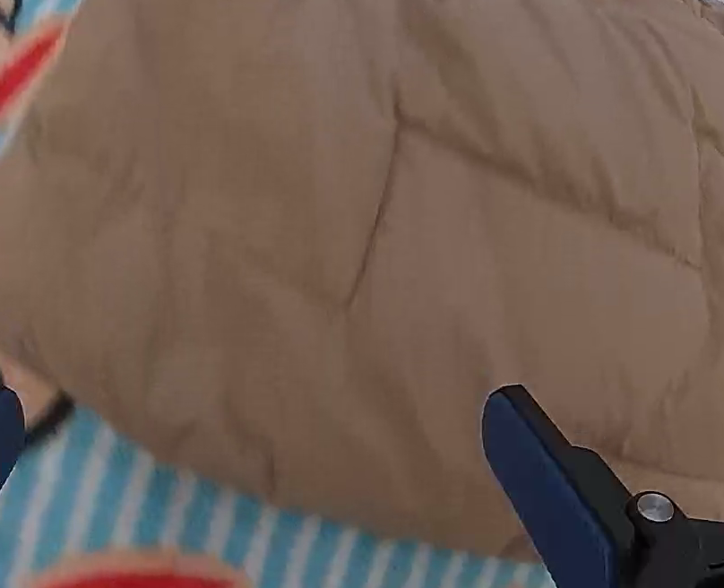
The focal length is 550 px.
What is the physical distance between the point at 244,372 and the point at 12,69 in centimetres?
15.1

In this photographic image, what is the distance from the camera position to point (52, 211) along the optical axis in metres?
0.143

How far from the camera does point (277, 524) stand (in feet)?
0.578

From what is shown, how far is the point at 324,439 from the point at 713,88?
27.7 cm

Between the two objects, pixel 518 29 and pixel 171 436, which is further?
pixel 518 29

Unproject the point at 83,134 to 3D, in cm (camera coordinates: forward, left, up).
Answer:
(14.7, 8.3, 4.8)

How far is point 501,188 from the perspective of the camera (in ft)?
0.608

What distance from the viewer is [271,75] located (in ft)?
0.555

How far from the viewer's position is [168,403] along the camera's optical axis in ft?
0.490

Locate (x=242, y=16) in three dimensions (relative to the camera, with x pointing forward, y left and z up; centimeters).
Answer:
(16.6, 3.8, 9.3)

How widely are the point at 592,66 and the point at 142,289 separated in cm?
19.8

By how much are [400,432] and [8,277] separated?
4.99 inches

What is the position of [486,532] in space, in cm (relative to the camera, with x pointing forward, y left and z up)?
(16.9, -4.4, -7.9)

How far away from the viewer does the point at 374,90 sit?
17.9 cm

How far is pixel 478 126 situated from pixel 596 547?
15.1 centimetres

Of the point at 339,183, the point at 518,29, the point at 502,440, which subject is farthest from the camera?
the point at 518,29

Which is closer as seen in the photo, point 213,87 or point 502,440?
point 502,440

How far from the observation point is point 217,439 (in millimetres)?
151

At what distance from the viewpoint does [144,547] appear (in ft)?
0.520

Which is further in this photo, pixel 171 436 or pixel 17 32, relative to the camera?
pixel 17 32

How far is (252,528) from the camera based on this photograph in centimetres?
17.3

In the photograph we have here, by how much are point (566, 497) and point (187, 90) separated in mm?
153

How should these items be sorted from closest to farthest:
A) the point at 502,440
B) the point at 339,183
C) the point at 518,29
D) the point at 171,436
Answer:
1. the point at 502,440
2. the point at 171,436
3. the point at 339,183
4. the point at 518,29
